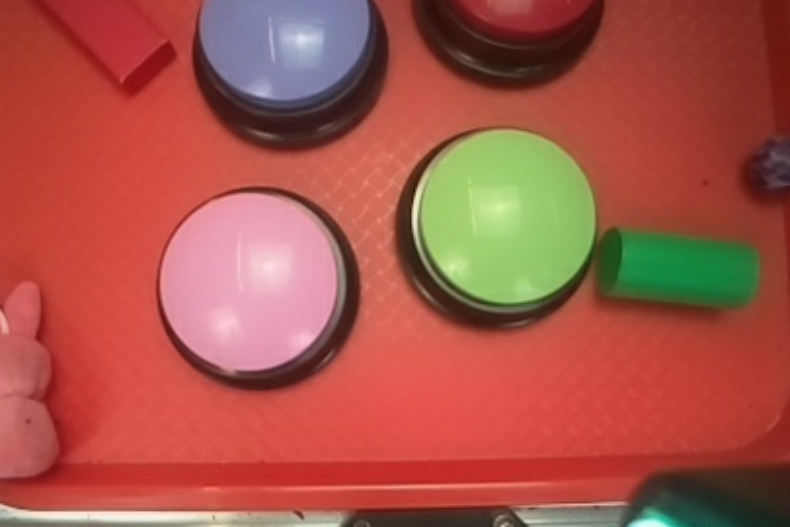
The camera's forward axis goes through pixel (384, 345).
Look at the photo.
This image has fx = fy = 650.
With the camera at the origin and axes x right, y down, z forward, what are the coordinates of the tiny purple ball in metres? [0.174, -0.078, 0.274]
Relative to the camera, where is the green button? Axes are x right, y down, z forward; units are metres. [0.048, -0.050, 0.258]
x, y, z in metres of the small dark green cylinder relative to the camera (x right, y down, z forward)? [0.122, -0.033, 0.264]
